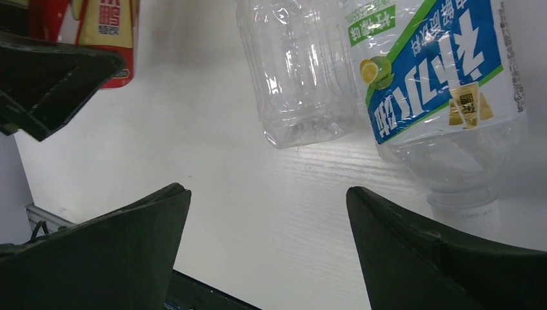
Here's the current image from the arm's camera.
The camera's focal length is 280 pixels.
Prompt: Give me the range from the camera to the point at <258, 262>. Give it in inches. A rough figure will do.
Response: Roughly 11 in from the viewpoint.

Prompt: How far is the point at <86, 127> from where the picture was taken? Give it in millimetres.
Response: The depth is 425 mm.

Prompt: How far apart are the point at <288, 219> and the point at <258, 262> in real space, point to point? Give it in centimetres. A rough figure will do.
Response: About 7 cm.

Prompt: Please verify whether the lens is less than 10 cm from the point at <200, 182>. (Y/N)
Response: N

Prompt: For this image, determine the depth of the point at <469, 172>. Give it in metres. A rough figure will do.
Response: It's about 0.12 m away.

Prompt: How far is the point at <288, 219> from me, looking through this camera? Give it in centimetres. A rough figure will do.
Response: Around 26 cm.

